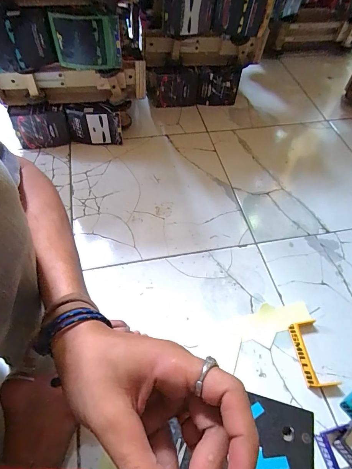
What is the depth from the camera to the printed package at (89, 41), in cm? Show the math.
Opposite edges: (53, 40), (120, 40)
Real size across the line of sight ≈ 14.2 cm
Size in the image = 120 - 53 = 67 px
Focal length ≈ 300 px
Depth = focal length · real size / size in the image = 300 · 14.2 / 67 = 63.6 cm
